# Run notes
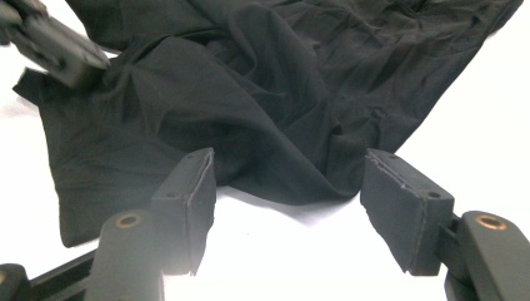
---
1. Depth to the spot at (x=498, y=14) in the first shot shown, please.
~21.4 cm
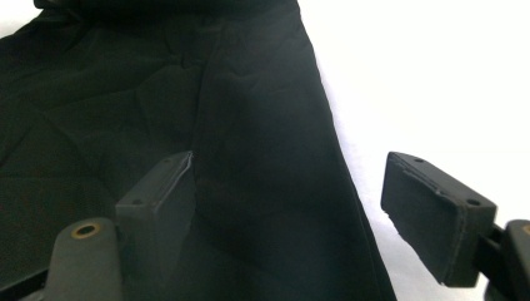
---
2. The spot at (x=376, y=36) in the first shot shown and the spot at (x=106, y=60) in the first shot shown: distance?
~20.2 cm
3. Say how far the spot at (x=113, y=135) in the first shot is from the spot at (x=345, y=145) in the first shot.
~13.6 cm
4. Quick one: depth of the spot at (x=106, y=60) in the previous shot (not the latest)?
~18.5 cm
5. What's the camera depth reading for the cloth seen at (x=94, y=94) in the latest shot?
~19.1 cm
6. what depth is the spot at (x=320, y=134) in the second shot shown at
~15.8 cm
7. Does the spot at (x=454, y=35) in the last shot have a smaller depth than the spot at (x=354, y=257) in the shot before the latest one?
no
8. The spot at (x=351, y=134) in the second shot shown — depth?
~16.6 cm
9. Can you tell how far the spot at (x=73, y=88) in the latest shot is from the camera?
~19.3 cm
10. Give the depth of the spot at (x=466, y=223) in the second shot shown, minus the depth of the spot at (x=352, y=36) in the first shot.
-15.1 cm
